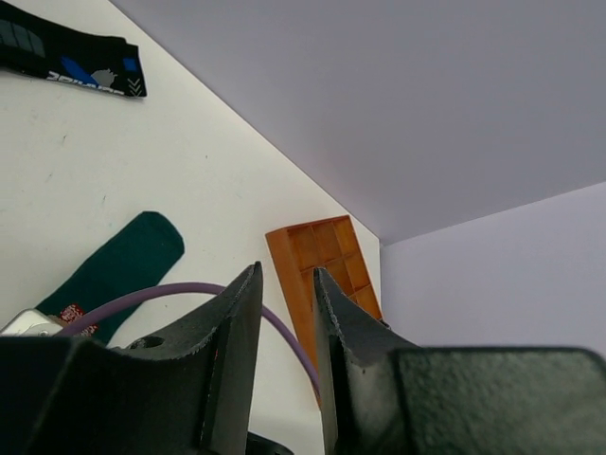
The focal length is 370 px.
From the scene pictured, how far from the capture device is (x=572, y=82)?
61.2 cm

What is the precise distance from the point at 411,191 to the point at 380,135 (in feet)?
0.663

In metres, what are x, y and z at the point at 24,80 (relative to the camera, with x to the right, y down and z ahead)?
(-0.334, -0.180, 0.442)

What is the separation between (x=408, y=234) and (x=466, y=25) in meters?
0.606

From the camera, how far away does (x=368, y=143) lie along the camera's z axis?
77.3cm

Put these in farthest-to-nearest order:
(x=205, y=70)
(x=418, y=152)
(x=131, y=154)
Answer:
1. (x=418, y=152)
2. (x=205, y=70)
3. (x=131, y=154)

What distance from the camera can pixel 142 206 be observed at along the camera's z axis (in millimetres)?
520

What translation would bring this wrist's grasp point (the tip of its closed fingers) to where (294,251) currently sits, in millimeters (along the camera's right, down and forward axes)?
(-9, 25, 584)

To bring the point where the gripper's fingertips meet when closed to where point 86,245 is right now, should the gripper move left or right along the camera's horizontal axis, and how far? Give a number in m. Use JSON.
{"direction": "left", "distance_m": 0.255}

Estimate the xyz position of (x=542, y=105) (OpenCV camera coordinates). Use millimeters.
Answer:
(429, -221, 654)

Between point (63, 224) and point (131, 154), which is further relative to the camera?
point (131, 154)

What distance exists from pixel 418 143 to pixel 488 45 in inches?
8.78

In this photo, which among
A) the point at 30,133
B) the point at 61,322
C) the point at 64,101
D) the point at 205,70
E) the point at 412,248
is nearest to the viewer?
the point at 61,322

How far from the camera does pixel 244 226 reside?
2.196 feet

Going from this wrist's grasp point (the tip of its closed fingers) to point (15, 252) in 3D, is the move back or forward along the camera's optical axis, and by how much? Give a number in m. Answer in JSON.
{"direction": "forward", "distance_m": 0.238}

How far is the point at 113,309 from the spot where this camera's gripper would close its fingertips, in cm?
36.9

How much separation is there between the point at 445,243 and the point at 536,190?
0.815 feet

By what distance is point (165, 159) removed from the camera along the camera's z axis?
57.3cm

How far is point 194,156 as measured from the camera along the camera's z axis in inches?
24.45

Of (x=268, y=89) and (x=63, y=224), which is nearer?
(x=63, y=224)

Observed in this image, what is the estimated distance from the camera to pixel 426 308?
3.090 feet

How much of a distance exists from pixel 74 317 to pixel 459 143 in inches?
28.36

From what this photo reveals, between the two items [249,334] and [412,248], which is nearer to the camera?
[249,334]

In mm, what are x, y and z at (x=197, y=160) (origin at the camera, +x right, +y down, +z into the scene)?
(-176, -117, 625)

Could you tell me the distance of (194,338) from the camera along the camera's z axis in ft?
0.251

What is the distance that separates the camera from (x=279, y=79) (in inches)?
26.04

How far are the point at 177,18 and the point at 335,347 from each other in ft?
2.155
